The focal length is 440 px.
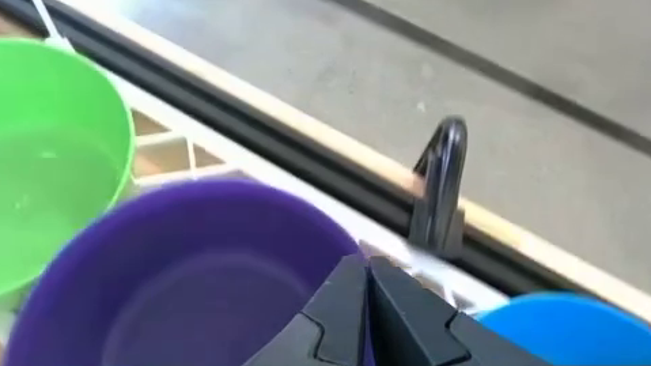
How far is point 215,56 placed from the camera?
1.409m

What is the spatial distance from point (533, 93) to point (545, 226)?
491 mm

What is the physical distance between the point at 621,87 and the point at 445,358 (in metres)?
1.792

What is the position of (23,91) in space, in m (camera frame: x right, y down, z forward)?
(-0.139, -0.042, 0.207)

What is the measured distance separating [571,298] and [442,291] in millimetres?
59

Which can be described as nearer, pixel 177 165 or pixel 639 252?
pixel 177 165

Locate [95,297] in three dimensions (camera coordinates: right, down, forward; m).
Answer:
(-0.077, 0.038, 0.148)

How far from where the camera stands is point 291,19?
1.523 meters

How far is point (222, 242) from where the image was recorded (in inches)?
6.65

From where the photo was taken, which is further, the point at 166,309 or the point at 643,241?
the point at 643,241

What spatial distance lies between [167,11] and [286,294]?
1537mm

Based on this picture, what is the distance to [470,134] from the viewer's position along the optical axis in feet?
4.411

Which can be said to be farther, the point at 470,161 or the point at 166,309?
the point at 470,161

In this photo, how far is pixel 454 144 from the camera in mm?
216

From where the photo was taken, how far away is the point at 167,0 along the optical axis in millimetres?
1517

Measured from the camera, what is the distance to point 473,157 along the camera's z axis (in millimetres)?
1300

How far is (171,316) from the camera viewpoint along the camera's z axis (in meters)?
0.162
